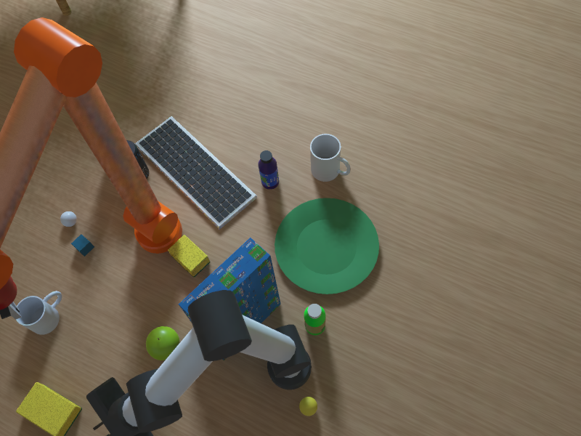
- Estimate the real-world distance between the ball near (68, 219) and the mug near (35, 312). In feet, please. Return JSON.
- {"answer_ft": 0.8}
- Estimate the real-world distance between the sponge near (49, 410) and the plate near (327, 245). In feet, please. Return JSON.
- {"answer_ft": 2.4}
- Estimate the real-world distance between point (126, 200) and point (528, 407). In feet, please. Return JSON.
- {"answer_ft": 3.2}
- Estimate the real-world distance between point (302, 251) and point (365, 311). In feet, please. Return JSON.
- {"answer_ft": 0.7}
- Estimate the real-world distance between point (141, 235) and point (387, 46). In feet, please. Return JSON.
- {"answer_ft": 3.0}
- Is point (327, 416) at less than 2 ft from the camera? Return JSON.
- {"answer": false}
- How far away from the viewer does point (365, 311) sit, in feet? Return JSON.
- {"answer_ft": 4.5}
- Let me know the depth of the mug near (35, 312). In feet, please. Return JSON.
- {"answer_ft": 4.6}
